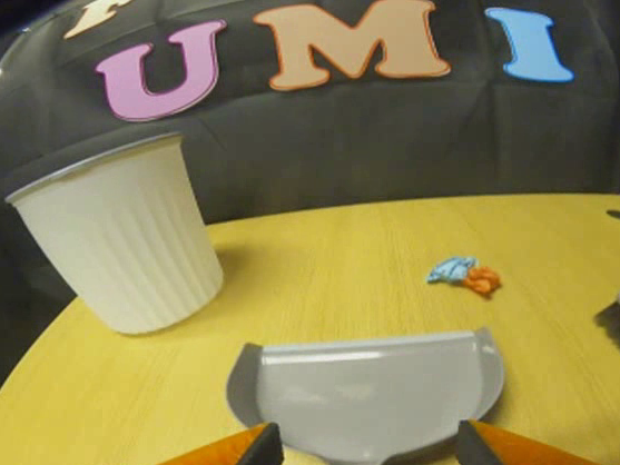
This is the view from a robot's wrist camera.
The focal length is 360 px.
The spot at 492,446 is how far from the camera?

8.9 cm

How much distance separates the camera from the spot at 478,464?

8.8 cm

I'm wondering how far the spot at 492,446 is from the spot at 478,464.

1.0 cm

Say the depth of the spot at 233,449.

10.4 cm

